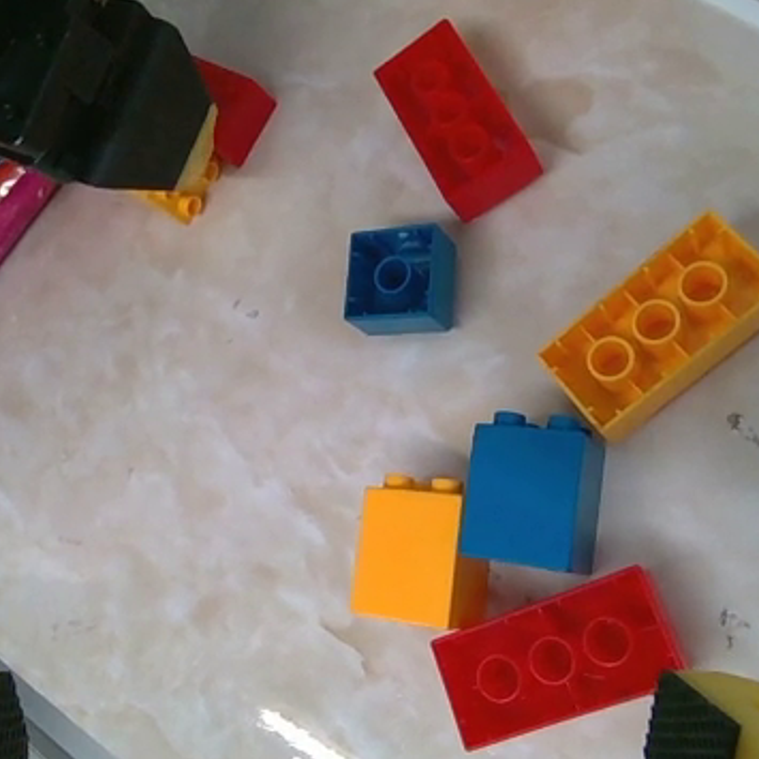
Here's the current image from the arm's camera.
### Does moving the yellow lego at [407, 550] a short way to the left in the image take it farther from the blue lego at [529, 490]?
yes

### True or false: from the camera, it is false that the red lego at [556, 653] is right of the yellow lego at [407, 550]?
false

